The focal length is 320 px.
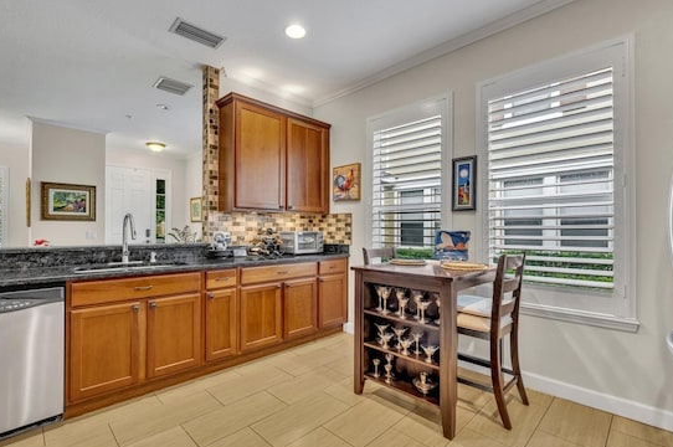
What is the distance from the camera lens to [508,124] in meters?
2.59

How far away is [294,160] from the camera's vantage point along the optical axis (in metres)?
3.67

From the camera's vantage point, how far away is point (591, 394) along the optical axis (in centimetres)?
216

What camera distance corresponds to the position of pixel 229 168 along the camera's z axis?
10.3 feet

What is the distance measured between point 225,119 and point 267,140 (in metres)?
0.46

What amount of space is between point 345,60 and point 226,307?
2579 mm

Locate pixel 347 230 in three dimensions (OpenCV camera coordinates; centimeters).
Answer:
(12, 9, 380)

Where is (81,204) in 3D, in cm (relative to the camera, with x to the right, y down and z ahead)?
(-259, -19, 313)

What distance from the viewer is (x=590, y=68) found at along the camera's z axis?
7.37 ft

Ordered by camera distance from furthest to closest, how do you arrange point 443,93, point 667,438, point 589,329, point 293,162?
point 293,162
point 443,93
point 589,329
point 667,438

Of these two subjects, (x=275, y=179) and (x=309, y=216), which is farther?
(x=309, y=216)

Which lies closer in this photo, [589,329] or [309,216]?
[589,329]

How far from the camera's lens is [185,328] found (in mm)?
2378

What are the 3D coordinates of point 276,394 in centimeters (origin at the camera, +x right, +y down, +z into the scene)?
(-44, 125, 227)

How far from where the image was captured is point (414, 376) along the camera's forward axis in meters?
2.19

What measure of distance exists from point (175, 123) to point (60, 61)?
1042 mm

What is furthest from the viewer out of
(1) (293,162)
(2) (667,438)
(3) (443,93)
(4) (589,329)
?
(1) (293,162)

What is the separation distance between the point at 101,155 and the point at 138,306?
1.95 m

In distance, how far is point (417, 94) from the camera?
10.5 feet

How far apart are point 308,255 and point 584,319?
2482 mm

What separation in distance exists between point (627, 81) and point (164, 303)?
3431 mm

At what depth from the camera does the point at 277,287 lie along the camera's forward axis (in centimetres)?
301

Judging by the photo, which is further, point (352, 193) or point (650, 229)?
point (352, 193)
